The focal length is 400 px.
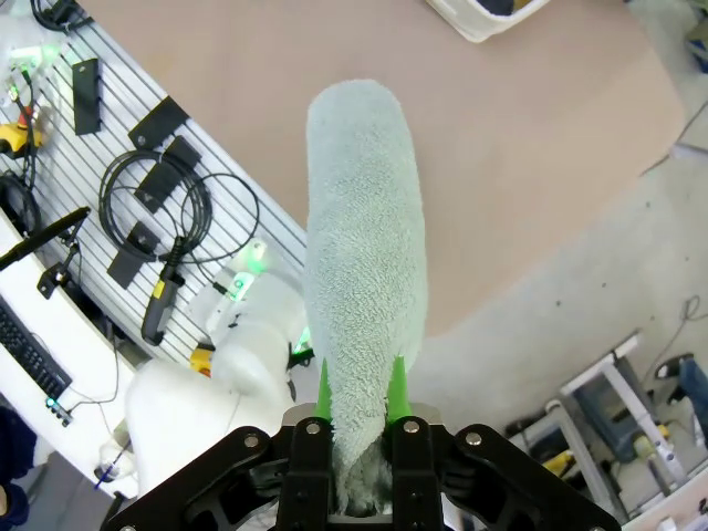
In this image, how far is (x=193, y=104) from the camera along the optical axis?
48.4cm

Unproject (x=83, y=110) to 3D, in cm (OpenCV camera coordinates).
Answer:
(-52.0, -31.8, 59.8)

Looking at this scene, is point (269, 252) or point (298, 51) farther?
point (269, 252)

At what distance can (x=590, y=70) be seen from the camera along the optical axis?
1.441ft

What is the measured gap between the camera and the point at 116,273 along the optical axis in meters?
0.732

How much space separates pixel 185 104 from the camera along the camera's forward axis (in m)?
0.484

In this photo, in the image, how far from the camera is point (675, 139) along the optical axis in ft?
1.525

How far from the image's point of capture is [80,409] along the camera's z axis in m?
0.832

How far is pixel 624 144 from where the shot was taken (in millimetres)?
478

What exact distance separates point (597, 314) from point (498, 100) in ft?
4.969

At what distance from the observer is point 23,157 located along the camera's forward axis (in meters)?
0.617

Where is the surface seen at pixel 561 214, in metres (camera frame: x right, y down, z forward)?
(0.300, -0.090, 0.529)

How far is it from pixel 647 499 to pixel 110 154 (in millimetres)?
4178

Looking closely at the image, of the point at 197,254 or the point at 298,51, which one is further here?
the point at 197,254

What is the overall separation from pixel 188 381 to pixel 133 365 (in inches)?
19.83

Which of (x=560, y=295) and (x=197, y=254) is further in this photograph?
(x=560, y=295)

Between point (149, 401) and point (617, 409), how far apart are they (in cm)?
211.8

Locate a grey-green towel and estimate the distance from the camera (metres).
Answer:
[362,277], 0.147 metres
